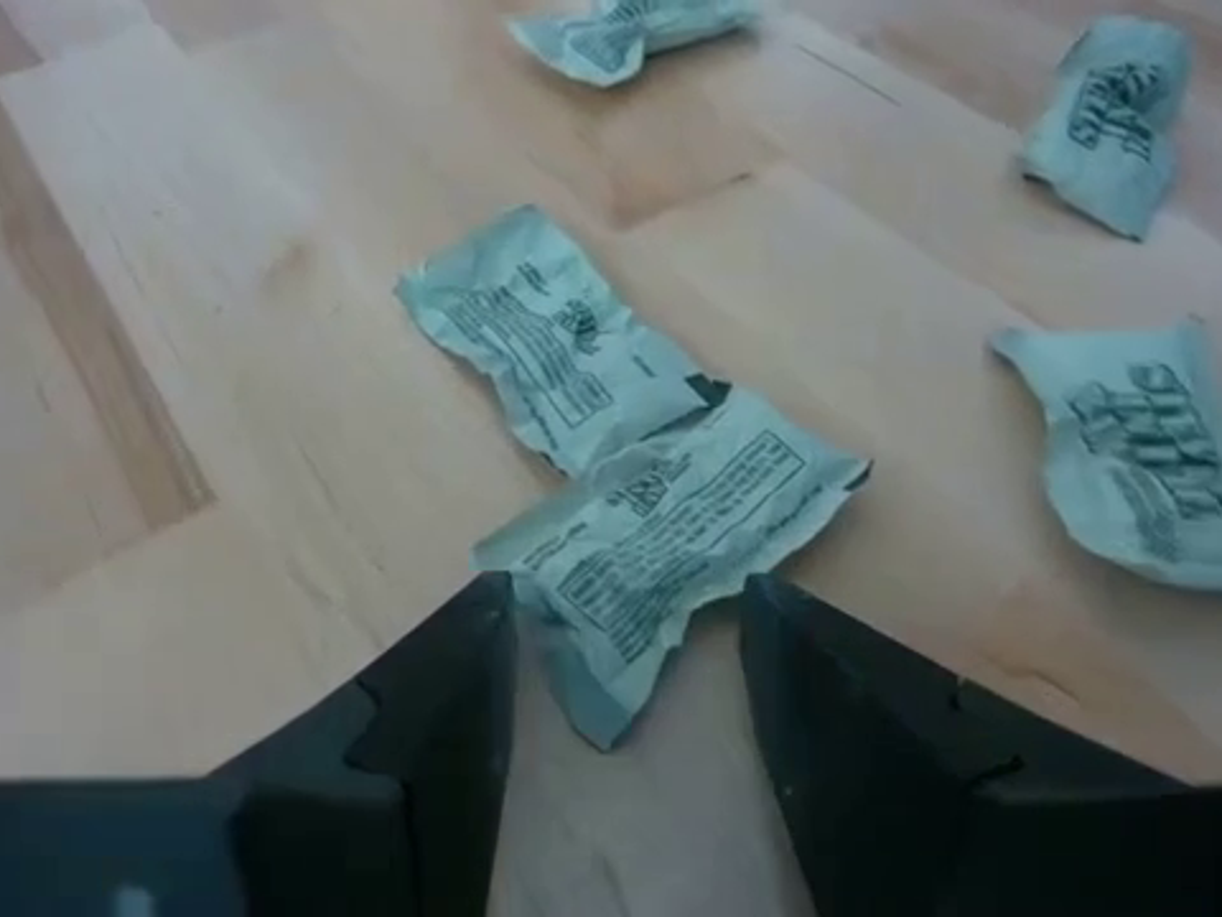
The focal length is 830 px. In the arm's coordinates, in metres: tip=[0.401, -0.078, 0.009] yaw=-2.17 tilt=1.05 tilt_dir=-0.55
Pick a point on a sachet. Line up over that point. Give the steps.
Sachet: pixel (668, 541)
Where the gripper would land: (633, 610)
Error right in the picture ≈ 0.005 m
Error up in the picture ≈ 0.008 m
Picture right, in the arm's axes = (cos(yaw), sin(yaw)) = (cos(-2.17), sin(-2.17)) = (-0.564, -0.826)
Picture up, in the arm's axes = (-sin(yaw), cos(yaw)) = (0.826, -0.564)
Move = error right * picture right + error up * picture up = 0.005 * (-0.564, -0.826) + 0.008 * (0.826, -0.564) = (0.004, -0.009) m
New position = tip + move = (0.401, -0.078) + (0.004, -0.009) = (0.405, -0.087) m
Distance to move = sqrt(0.004^2 + (-0.009)^2) = 0.010 m
Lined up already (within 0.02 m)? 0.010 < 0.02, so yes
